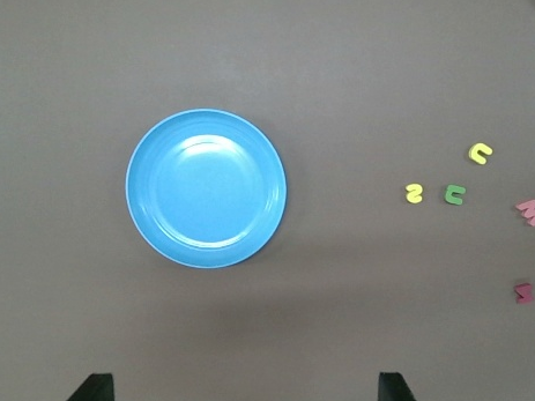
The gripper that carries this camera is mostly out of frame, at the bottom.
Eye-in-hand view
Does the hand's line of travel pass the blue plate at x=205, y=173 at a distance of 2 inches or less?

Nope.

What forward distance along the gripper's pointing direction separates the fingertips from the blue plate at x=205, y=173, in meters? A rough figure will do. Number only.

0.41

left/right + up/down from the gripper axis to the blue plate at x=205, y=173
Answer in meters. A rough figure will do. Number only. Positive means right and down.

-0.08, -0.08

